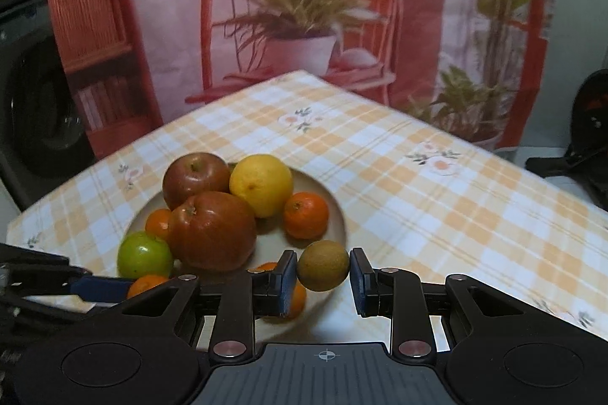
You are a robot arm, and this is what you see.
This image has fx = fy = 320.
Input: Compute the norm of the vector from the yellow fruit at (261, 180) to the green fruit at (144, 254). Answer in centimeters. Roughly is fine. Tell me briefly.
Output: Looks like 11 cm.
Input: How wide is the small orange at (306, 210) from the gripper's point of view? Answer in centimeters. Roughly is fine. Tell me briefly.
Output: Somewhere near 4 cm.
Input: Is the green fruit at (144, 254) or is the yellow fruit at (261, 180) the farther one from the camera? Tell me briefly.
Output: The yellow fruit is further.
